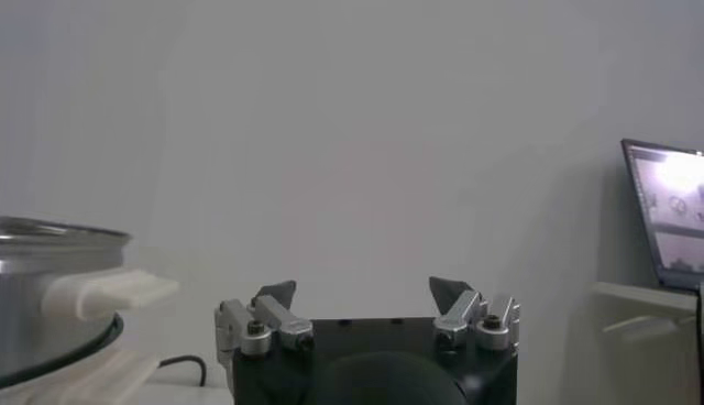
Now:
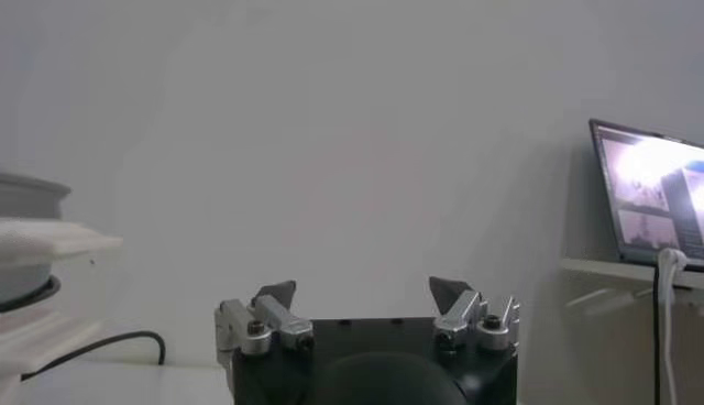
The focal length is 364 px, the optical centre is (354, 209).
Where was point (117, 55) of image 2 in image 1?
[162, 96]
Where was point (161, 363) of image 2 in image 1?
[202, 385]
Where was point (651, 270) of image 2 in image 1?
[693, 297]
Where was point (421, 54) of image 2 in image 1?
[448, 82]
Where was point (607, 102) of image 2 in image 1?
[639, 121]
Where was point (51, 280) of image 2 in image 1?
[115, 319]
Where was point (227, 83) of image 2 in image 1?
[262, 117]
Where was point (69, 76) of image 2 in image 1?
[121, 117]
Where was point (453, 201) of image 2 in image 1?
[483, 226]
